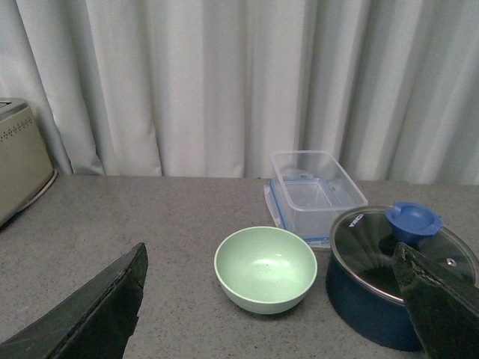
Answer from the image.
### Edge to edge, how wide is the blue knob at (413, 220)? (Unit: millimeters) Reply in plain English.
The true width of the blue knob at (413, 220) is 51 mm.

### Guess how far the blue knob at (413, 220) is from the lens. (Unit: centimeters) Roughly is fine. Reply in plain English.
Along the camera's viewing axis, the blue knob at (413, 220) is 34 cm out.

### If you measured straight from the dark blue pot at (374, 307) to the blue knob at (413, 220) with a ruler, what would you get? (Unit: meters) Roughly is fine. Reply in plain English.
distance from the dark blue pot at (374, 307) to the blue knob at (413, 220) is roughly 0.11 m

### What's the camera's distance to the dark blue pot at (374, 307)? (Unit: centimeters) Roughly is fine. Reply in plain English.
The z-distance from the camera to the dark blue pot at (374, 307) is 32 cm.

